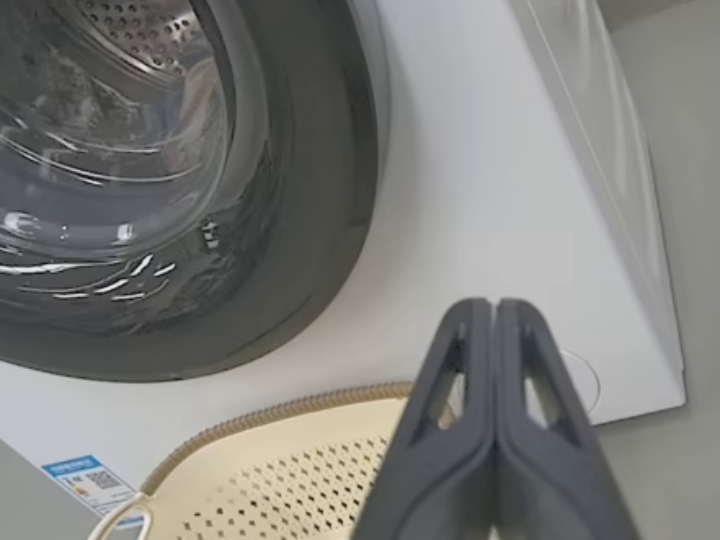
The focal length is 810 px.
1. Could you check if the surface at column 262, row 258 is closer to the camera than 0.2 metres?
No
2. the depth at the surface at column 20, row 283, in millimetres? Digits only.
600
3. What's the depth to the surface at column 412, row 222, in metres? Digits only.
0.521
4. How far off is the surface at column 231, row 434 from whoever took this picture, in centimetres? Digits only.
68.1
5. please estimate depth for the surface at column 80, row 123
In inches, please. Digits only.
22.9
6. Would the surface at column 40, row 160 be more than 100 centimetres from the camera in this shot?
No
